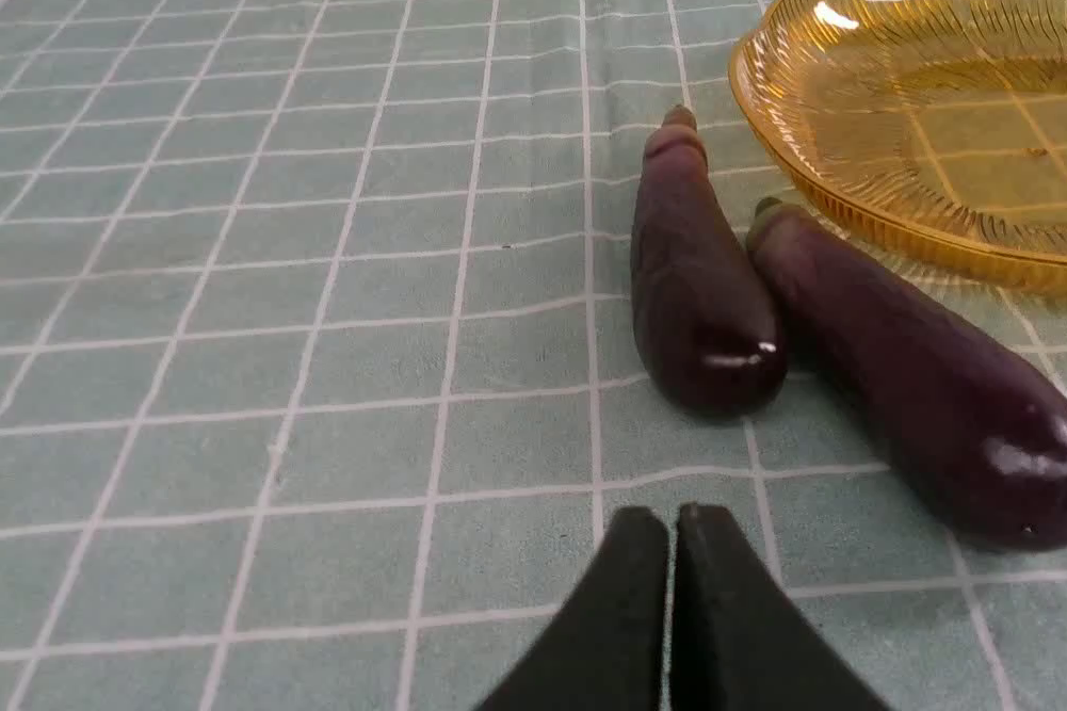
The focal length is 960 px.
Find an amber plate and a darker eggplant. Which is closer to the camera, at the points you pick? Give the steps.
Amber plate: pixel (1036, 110), depth ≈ 40.7 cm
Darker eggplant: pixel (999, 453), depth ≈ 22.7 cm
Depths: 22.7 < 40.7
Closer to the camera: darker eggplant
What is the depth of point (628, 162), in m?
0.39
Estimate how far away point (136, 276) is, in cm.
34.4
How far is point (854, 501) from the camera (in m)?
0.26
